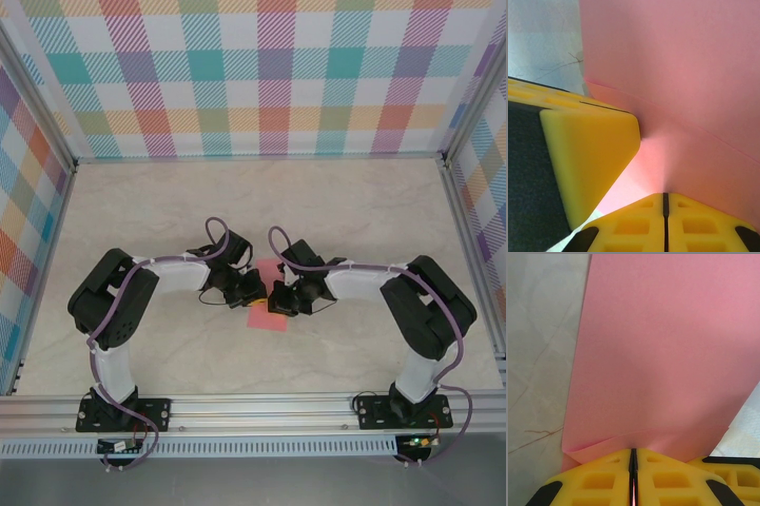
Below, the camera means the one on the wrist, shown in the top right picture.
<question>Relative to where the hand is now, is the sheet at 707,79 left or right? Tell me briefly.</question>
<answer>The sheet at 707,79? right.</answer>
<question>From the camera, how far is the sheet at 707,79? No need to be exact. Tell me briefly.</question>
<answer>About 63 mm from the camera.</answer>
